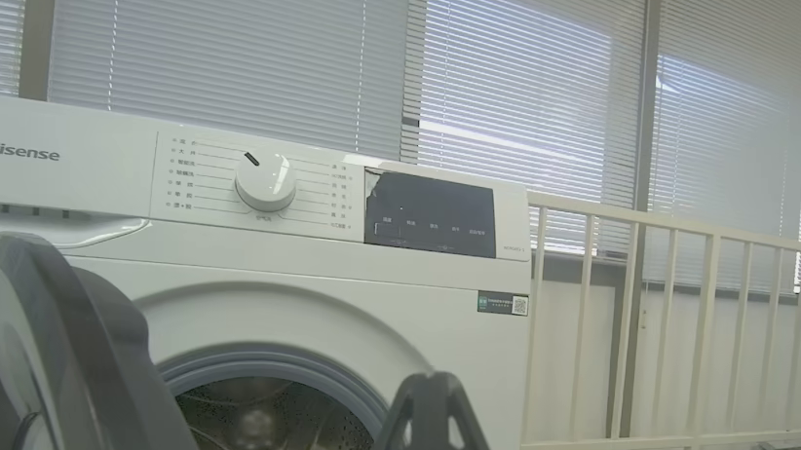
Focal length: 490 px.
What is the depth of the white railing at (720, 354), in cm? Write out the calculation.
Physical size ≈ 71.3 cm
Edges: (709, 447), (737, 230)
Size in the image = √((737 - 709)² + (447 - 230)²) = 219 px
Depth = focal length · physical size / size in the image = 490 · 71.3 / 219 = 159.5 cm
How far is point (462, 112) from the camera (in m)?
1.440
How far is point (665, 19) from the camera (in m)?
1.654
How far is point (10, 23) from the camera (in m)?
1.073
